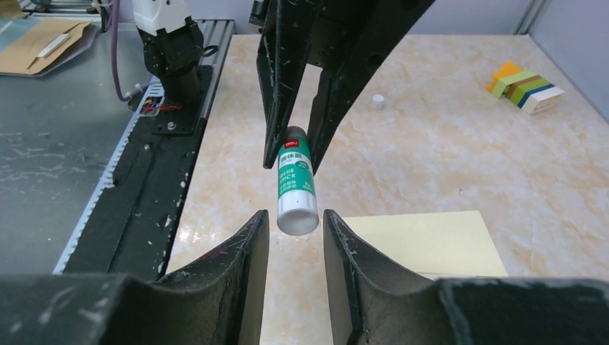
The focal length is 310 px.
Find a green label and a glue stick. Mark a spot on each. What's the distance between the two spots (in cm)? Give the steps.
Green label: pixel (294, 156), depth: about 16.8 cm
Glue stick: pixel (296, 204), depth: about 14.1 cm
Gap in the image plane: about 2.3 cm
Depth gap = 16.8 - 14.1 = 2.7 cm
Total distance = sqrt(gap in the image plane^2 + depth gap^2) = sqrt(2.3^2 + 2.7^2) = 3.5 cm
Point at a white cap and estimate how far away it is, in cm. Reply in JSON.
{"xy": [377, 98], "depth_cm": 54.8}
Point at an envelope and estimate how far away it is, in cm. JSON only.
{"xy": [32, 49], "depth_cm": 65.4}
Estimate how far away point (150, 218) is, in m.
0.418
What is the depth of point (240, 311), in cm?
8.1
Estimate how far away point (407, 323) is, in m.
0.046
